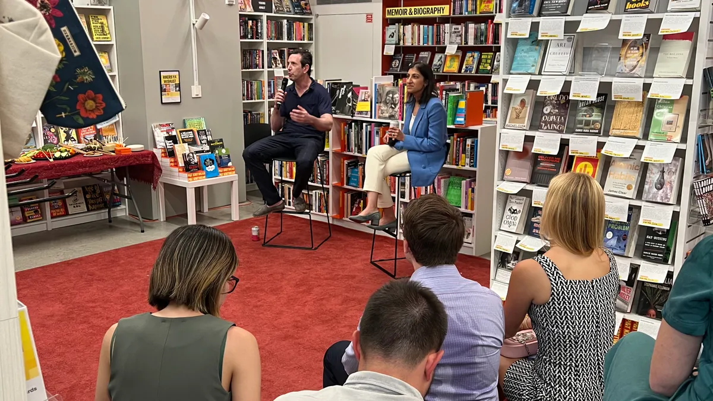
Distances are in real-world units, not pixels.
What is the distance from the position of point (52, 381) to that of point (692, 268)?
3.15 m

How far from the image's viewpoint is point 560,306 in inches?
88.5

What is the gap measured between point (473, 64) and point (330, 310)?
196 inches

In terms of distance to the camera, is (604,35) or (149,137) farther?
(149,137)

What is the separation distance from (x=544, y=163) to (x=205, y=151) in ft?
12.7

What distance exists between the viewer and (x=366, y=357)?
1.40 m

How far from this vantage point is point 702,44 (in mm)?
3199

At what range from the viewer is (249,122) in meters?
8.53

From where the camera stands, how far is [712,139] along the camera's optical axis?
3.49 meters

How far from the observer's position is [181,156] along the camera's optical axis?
6.48 meters

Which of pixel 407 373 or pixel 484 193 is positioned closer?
pixel 407 373

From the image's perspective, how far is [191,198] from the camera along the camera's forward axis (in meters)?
6.39

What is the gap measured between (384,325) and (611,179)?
267cm

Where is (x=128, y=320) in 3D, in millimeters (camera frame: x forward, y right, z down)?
(1744, -615, 323)

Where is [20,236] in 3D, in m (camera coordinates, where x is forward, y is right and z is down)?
(6.20, -3.21, 0.34)

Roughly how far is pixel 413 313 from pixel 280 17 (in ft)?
27.2

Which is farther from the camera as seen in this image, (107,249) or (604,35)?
(107,249)

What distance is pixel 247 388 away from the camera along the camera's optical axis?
1.73 metres

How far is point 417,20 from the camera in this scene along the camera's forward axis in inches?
353

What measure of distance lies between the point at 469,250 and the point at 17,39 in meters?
4.96

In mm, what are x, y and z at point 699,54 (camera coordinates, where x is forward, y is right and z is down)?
(3217, 1701, -726)

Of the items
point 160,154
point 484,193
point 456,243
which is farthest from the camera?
point 160,154

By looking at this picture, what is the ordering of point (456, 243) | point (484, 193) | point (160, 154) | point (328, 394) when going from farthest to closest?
point (160, 154) > point (484, 193) > point (456, 243) > point (328, 394)
